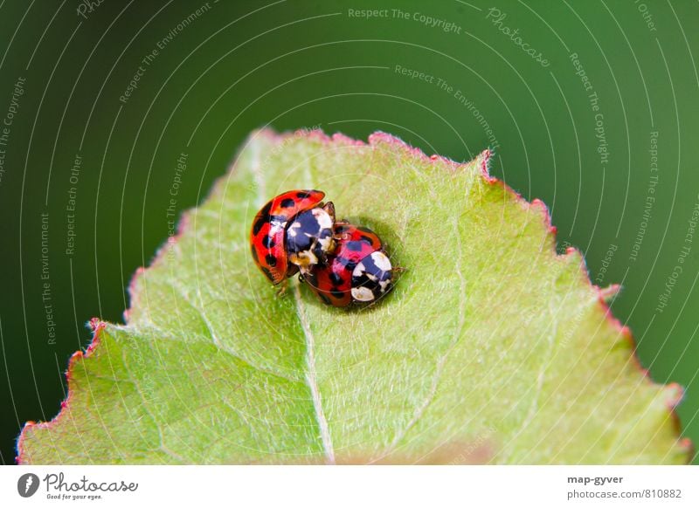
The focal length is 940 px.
Q: In this picture, how far from the camera is the mating ladybug pair @ [320, 250]? No need to be exact. Reply in plain English.
A: Around 6 cm.
Q: Please tell me how long the mating ladybug pair @ [320, 250] is. No need to be exact. Reply in plain English.
A: Probably 1 cm.
